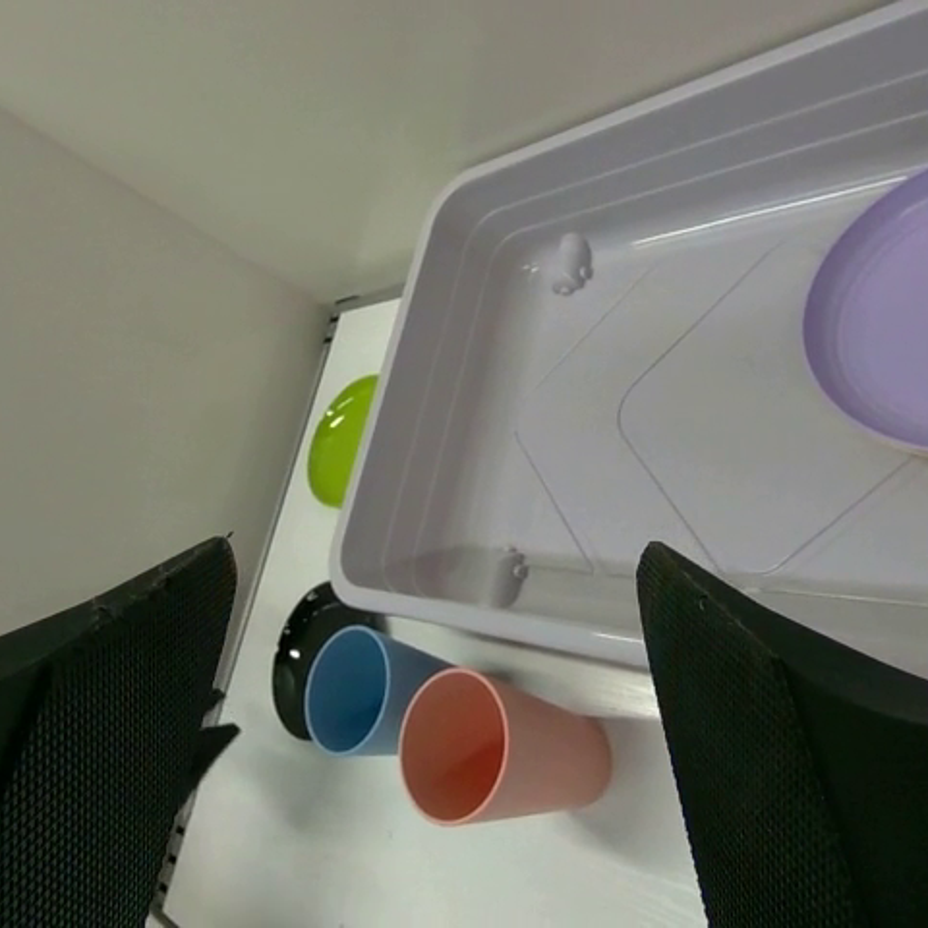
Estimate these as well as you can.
Query: Would you mind estimating how wide the coral-pink cup at 461,768 is?
Result: Roughly 77 millimetres
Query: Tell me how far into the scene the coral-pink cup at 461,768 sits, measured from the camera.
Result: Roughly 479 millimetres
Query: If you measured from the camera, would the black round dish at 319,613 or the blue cup at 366,675 be closer?
Result: The blue cup
Query: How far off is the coral-pink cup at 461,768 from the blue cup at 366,675?
Result: Roughly 113 millimetres
